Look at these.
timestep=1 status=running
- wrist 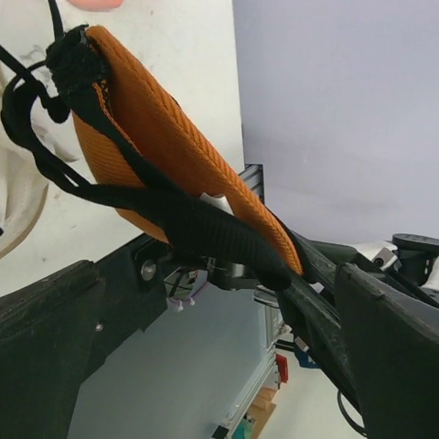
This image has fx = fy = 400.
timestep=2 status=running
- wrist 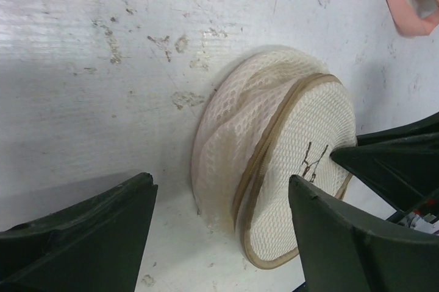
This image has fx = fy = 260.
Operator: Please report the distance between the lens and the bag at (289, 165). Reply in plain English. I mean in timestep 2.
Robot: I'd say 18.3cm.
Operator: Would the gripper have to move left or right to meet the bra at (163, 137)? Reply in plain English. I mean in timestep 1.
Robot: The answer is left.
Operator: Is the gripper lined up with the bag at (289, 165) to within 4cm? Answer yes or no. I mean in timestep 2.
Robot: no
